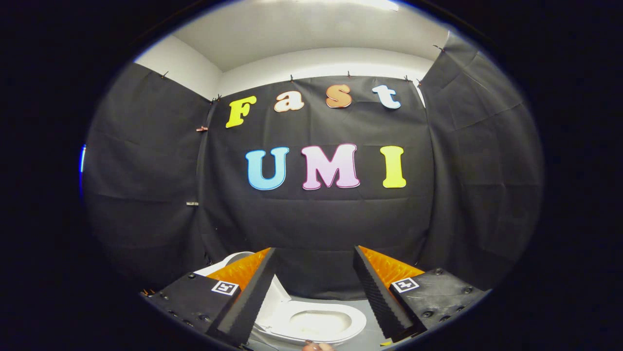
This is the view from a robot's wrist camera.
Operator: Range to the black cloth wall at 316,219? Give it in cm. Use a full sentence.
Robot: In this image, the depth of the black cloth wall at 316,219 is roughly 83.6 centimeters.
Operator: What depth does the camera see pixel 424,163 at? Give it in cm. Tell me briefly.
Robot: Pixel 424,163 sits 82.0 centimeters from the camera.
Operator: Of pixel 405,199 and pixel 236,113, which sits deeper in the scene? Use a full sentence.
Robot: In terms of distance to the camera, between pixel 405,199 and pixel 236,113 the larger belongs to pixel 236,113.
